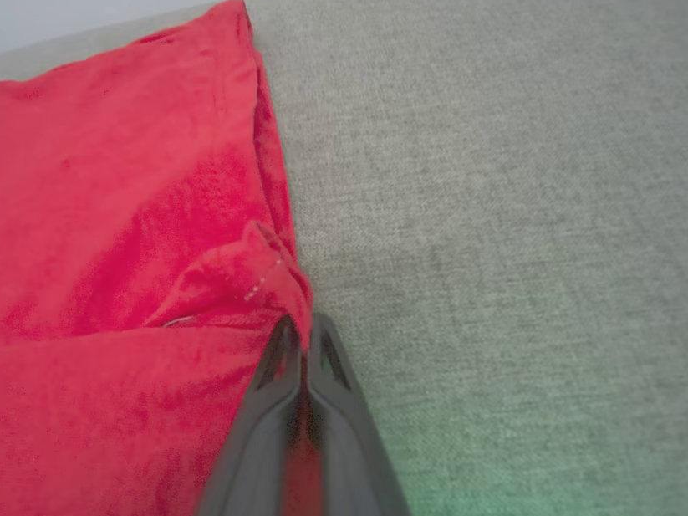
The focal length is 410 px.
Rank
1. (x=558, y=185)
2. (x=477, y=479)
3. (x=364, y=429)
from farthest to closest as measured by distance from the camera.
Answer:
(x=558, y=185)
(x=477, y=479)
(x=364, y=429)

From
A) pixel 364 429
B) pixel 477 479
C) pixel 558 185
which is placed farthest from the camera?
pixel 558 185

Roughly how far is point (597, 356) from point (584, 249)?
0.030m

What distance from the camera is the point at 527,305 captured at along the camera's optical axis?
110 mm

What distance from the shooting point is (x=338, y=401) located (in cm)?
7.2

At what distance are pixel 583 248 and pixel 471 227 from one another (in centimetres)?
2.9

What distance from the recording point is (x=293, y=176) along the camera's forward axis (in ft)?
0.447

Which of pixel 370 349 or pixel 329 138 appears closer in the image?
pixel 370 349

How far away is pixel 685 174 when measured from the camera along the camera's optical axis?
130 millimetres

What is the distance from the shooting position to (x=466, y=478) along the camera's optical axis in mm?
91

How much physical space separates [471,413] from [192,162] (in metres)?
0.100

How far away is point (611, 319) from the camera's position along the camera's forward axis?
107mm

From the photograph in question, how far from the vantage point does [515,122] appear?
14.5 centimetres

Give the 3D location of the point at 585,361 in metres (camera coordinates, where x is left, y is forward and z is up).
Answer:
(-0.056, 0.102, -0.024)

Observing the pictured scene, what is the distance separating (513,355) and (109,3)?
0.442m

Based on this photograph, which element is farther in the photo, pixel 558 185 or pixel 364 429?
pixel 558 185

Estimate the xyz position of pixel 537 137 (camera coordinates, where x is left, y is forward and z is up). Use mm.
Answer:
(-62, 141, 39)

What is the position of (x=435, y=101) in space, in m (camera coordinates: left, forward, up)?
(-0.033, 0.153, 0.057)

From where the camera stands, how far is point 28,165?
0.139m

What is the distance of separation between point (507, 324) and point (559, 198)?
0.147ft

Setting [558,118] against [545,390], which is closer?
[545,390]

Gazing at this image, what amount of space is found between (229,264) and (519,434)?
0.076 metres

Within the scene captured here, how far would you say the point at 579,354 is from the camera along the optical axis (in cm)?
10.3
